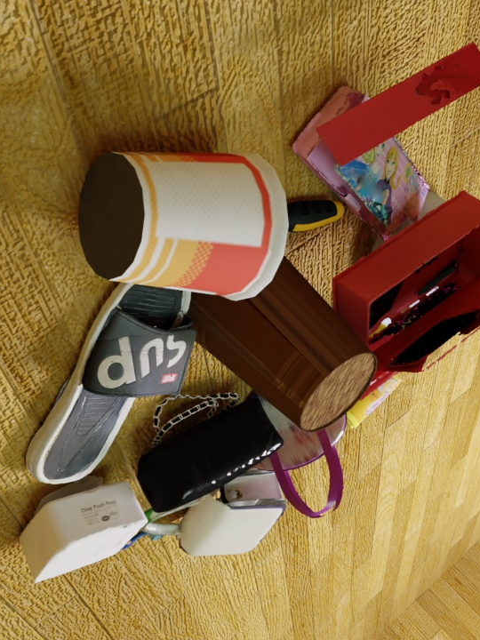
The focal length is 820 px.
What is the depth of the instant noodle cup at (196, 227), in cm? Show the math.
Edges: (78, 226), (289, 226)
Physical span ~ 16.6 cm
Span in the image = 289 - 78 = 211 px
Distance = focal length * physical span / span in the image = 820 * 16.6 / 211 = 64.5 cm
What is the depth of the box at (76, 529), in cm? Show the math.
Edges: (21, 549), (140, 502)
Physical span ~ 13.7 cm
Span in the image = sqrt((140 - 21)**2 + (549 - 502)**2) = 128 px
Distance = focal length * physical span / span in the image = 820 * 13.7 / 128 = 87.8 cm
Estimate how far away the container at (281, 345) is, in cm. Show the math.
Edges: (194, 294), (320, 429)
Physical span ~ 18.5 cm
Span in the image = sqrt((320 - 194)**2 + (429 - 294)**2) = 185 px
Distance = focal length * physical span / span in the image = 820 * 18.5 / 185 = 82.0 cm
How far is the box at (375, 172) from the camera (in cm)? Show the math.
Edges: (316, 112), (419, 218)
Physical span ~ 15.4 cm
Span in the image = sqrt((419 - 316)**2 + (218 - 112)**2) = 148 px
Distance = focal length * physical span / span in the image = 820 * 15.4 / 148 = 85.3 cm
